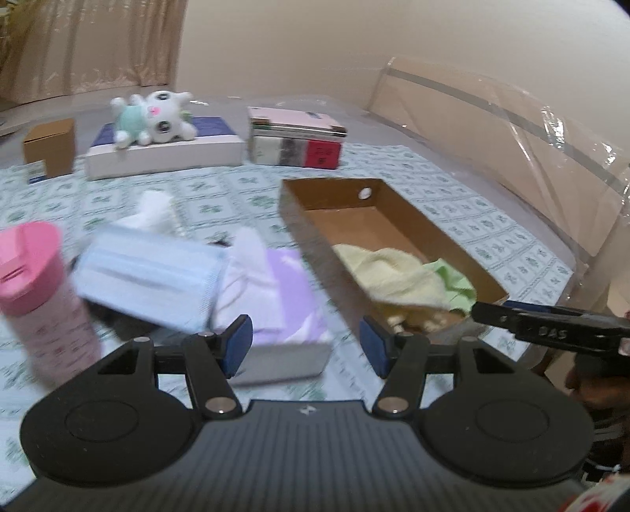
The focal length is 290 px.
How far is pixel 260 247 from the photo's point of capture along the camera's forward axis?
11.60 inches

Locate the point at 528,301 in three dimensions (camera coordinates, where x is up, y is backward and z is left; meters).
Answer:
(-0.104, -0.460, -0.442)

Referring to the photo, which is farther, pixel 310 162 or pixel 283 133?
pixel 310 162

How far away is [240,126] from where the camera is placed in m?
0.90

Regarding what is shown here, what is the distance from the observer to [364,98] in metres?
1.70

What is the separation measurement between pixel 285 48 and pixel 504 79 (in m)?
1.13

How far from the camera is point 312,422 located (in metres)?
0.06

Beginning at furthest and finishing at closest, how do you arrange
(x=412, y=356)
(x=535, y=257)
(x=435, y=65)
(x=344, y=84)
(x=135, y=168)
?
1. (x=344, y=84)
2. (x=435, y=65)
3. (x=535, y=257)
4. (x=135, y=168)
5. (x=412, y=356)

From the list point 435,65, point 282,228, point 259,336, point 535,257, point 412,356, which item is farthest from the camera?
point 435,65

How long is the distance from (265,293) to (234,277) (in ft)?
0.11

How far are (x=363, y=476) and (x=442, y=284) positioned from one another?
1.155 ft

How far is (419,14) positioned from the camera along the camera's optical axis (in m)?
1.30

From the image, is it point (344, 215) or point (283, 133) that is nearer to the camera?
point (344, 215)

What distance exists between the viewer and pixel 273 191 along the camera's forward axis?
1.869 feet

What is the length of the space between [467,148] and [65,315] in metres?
1.54

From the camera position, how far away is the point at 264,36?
1.20m

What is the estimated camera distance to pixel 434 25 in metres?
1.24

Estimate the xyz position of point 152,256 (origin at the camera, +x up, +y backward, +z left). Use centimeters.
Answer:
(-0.7, -27.1, 15.8)

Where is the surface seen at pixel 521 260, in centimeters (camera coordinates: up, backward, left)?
(-2.8, -59.5, -53.6)

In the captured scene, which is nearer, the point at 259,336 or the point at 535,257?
the point at 259,336

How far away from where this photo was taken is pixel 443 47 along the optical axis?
124.3cm

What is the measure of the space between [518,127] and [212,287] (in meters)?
1.39

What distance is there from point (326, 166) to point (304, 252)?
38.2cm
